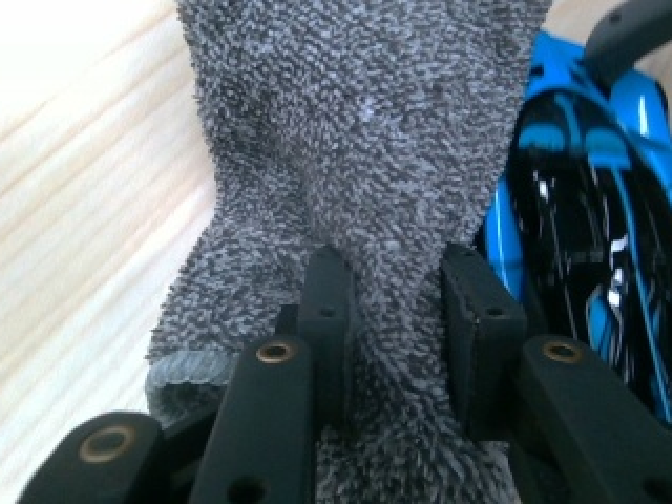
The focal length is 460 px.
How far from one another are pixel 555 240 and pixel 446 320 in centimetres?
5.0

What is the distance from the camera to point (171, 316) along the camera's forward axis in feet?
0.32

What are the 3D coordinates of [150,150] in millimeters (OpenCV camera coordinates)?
(-58, -32, 142)

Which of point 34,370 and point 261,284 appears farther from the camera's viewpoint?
point 34,370

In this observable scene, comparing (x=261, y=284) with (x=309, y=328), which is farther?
(x=261, y=284)

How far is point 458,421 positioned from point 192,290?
0.199 feet

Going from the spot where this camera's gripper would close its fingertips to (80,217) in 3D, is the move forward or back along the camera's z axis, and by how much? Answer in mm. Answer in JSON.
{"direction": "forward", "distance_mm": 20}

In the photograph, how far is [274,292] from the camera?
0.10 meters

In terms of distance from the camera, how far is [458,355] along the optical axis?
75 millimetres

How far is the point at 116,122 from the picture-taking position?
144mm

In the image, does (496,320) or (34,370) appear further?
(34,370)

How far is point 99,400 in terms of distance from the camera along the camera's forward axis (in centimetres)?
11.9

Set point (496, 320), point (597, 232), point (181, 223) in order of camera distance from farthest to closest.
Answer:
point (181, 223) > point (597, 232) > point (496, 320)

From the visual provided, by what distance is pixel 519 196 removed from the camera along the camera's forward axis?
11.9 cm

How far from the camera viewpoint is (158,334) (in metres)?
0.10

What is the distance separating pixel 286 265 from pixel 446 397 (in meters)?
0.04

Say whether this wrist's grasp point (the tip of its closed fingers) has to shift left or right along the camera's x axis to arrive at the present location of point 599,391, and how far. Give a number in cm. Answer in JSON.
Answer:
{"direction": "right", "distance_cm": 2.2}

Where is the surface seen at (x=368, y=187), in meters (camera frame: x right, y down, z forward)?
(0.006, -0.012, 0.085)

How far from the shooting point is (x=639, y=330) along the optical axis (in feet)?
0.35

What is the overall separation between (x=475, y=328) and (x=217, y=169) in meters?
0.09

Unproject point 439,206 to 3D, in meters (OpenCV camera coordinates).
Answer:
(0.020, -0.009, 0.087)

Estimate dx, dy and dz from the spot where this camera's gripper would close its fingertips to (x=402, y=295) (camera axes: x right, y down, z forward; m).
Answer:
(-0.001, 0.000, -0.034)

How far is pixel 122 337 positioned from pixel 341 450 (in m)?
0.07

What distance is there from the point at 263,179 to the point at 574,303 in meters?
0.08

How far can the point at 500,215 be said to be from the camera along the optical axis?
11.9 cm

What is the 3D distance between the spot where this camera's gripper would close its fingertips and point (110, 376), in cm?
7.6

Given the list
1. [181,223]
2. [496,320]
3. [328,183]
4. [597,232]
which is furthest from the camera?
[181,223]
